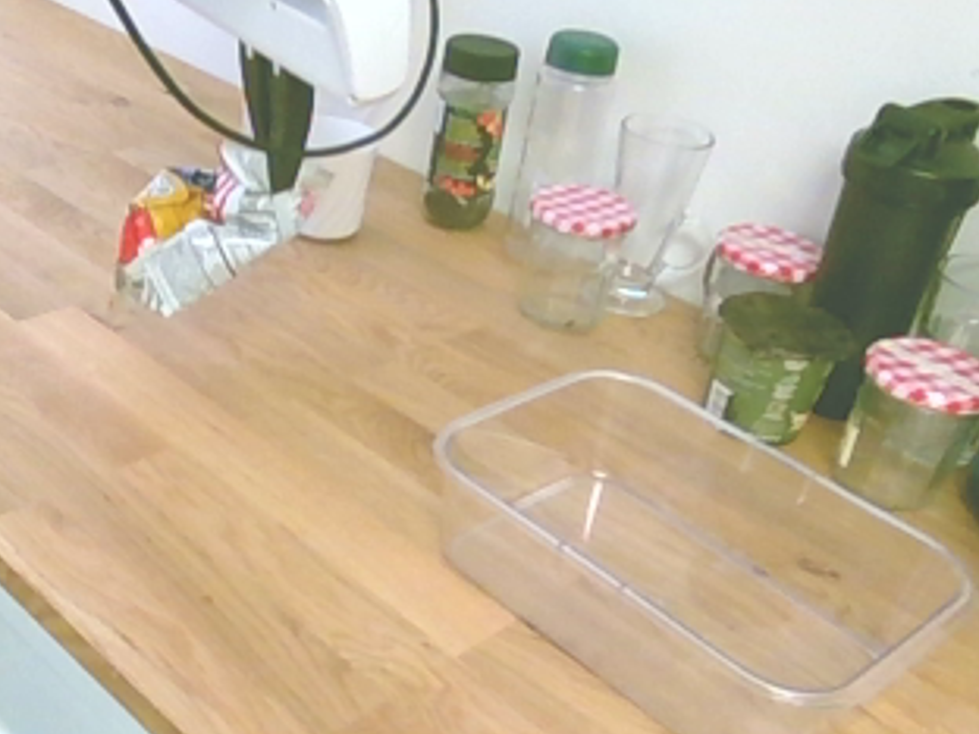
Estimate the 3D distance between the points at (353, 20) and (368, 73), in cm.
2.9
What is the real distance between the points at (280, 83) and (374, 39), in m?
0.107
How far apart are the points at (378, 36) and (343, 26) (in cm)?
2.1
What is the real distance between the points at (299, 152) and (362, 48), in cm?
14.1
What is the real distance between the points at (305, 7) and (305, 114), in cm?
9.0
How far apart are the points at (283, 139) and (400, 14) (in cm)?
13.6
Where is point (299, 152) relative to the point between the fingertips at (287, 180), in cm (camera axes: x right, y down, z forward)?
0.9, -1.1, -2.4
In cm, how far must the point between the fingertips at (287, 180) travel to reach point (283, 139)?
4.3
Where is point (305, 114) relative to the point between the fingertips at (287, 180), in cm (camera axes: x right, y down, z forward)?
1.3, -2.7, -4.7
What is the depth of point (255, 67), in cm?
73.6
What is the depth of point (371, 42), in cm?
62.9
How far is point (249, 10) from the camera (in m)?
0.701
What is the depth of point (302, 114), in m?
0.740
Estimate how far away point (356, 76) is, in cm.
64.4
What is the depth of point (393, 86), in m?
0.655
